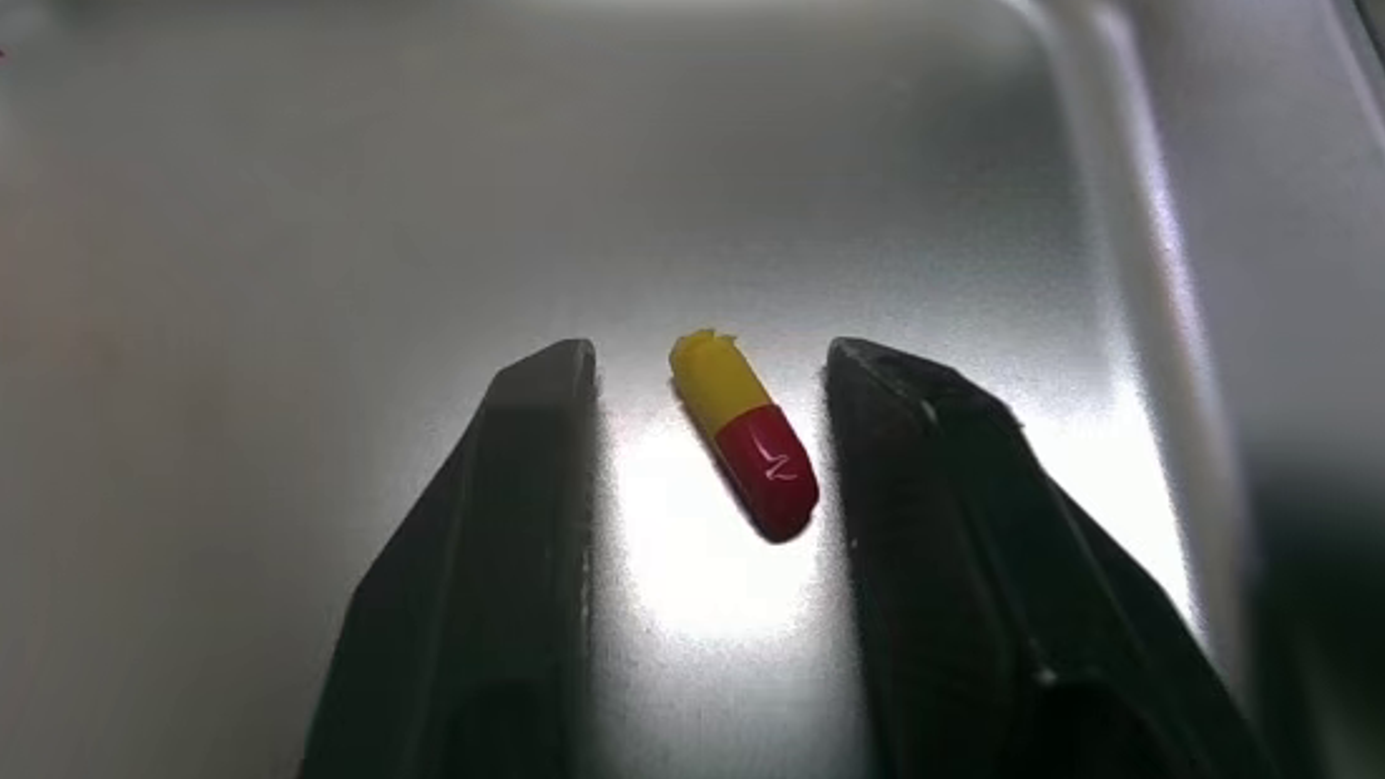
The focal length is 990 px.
the capsule at (730, 403) length:
2.2 centimetres
